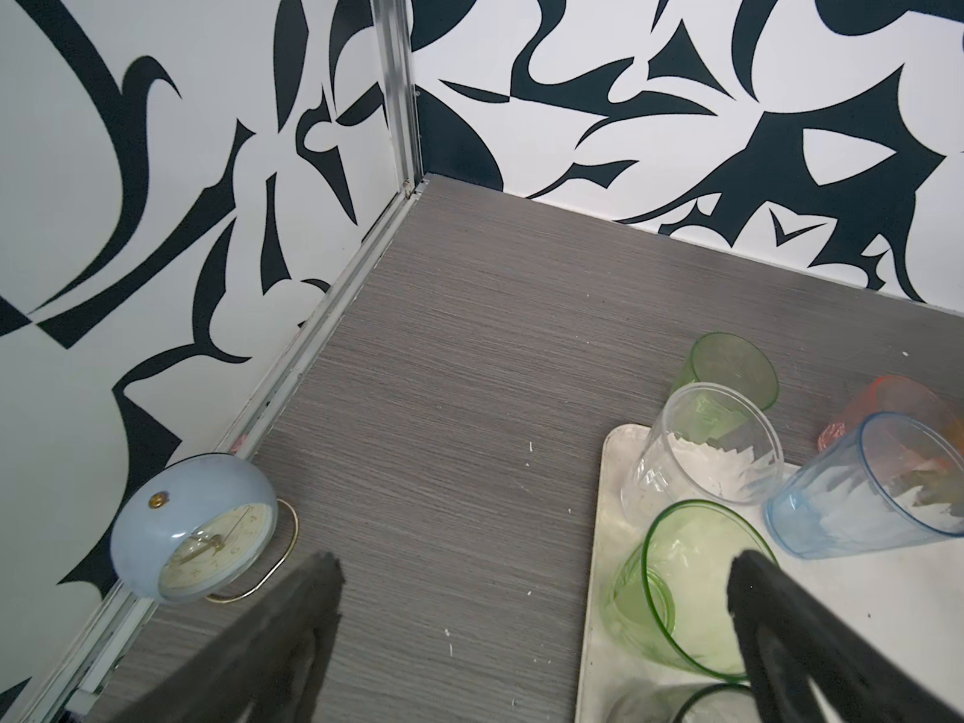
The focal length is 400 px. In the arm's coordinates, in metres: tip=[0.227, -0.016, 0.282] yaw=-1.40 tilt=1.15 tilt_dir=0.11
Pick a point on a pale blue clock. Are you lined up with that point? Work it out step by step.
Pale blue clock: at (195, 532)
Spot straight below the gripper: (481, 656)
Gap right in the picture ≈ -0.188 m
Gap up in the picture ≈ 0.054 m
Picture right, in the arm's axes = (cos(yaw), sin(yaw)) = (cos(-1.40), sin(-1.40)) = (0.170, -0.985)
Picture up, in the arm's axes = (-sin(yaw), cos(yaw)) = (0.985, 0.170)
Move = gap right × picture right + gap up × picture up = -0.188 × (0.170, -0.985) + 0.054 × (0.985, 0.170) = (0.021, 0.194) m
Target = tip + move = (0.227, -0.016) + (0.021, 0.194) = (0.248, 0.178) m
Length of the move = √(0.021² + 0.194²) = 0.195 m
Lined up (within 0.02 m)? 0.195 ≥ 0.02, so no
